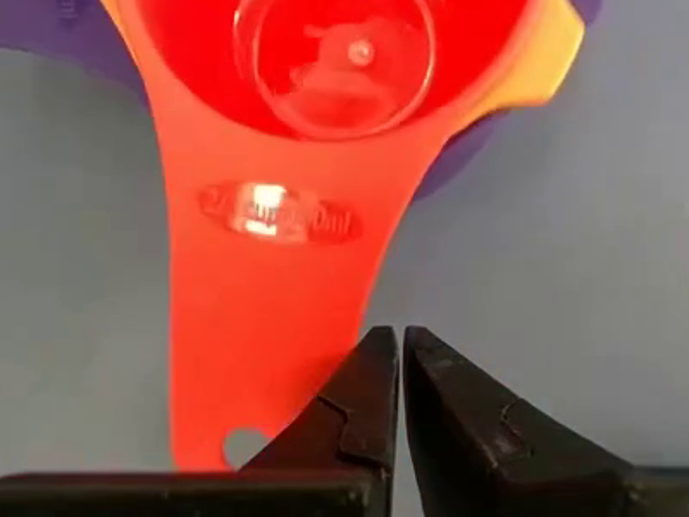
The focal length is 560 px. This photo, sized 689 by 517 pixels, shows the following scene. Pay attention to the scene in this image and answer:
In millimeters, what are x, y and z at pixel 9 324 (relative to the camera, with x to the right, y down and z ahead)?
(-97, 19, 163)

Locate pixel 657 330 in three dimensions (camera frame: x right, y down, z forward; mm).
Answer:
(84, 19, 149)

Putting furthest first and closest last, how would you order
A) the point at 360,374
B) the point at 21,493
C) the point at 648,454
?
the point at 648,454 > the point at 360,374 > the point at 21,493

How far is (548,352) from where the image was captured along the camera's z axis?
0.150m

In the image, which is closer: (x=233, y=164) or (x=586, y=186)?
(x=233, y=164)

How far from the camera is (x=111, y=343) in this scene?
6.30 inches

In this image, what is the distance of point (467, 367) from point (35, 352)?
13.1cm

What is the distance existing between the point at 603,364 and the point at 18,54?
195 millimetres

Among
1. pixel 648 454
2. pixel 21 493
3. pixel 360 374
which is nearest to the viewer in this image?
pixel 21 493

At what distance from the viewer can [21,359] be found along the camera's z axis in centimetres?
16.1

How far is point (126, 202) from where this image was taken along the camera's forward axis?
0.543ft

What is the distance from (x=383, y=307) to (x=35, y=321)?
100mm

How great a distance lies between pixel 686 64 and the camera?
0.518 feet

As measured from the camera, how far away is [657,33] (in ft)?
0.524

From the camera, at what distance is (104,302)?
0.162 metres

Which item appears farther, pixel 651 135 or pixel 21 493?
pixel 651 135

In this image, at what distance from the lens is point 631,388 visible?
0.147m

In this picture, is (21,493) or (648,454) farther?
(648,454)

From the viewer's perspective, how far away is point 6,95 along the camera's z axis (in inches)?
6.82

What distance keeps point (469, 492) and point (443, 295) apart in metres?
0.089

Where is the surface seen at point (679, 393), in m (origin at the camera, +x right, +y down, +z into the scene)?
(0.088, 0.036, 0.146)

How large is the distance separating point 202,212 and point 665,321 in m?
0.126
